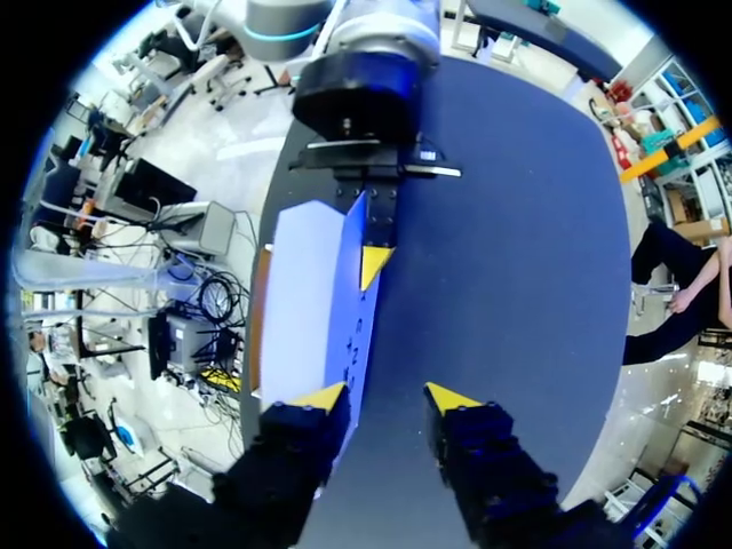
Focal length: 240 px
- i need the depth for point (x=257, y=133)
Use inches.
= 44.8
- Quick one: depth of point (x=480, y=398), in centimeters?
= 29.4
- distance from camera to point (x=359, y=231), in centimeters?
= 16.0
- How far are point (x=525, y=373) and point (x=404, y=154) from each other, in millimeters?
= 324
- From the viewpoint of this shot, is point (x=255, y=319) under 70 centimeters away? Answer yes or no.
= yes
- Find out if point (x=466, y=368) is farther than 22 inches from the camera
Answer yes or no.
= no
